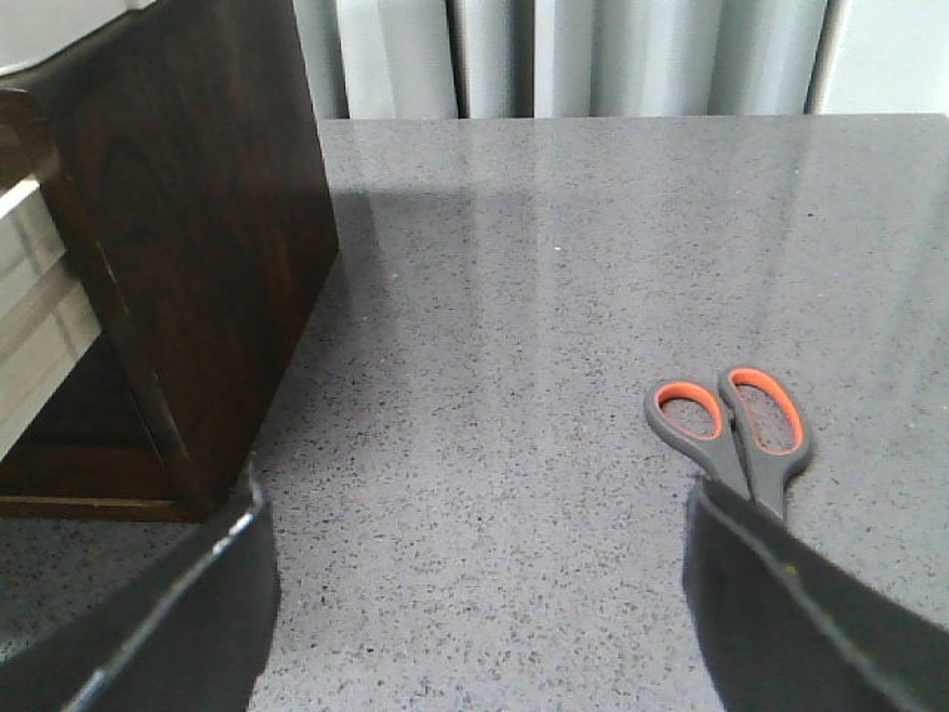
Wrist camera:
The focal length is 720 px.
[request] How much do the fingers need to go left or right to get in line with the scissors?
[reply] 12.8 centimetres to the right
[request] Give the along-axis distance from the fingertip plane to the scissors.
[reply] approx. 20.5 centimetres
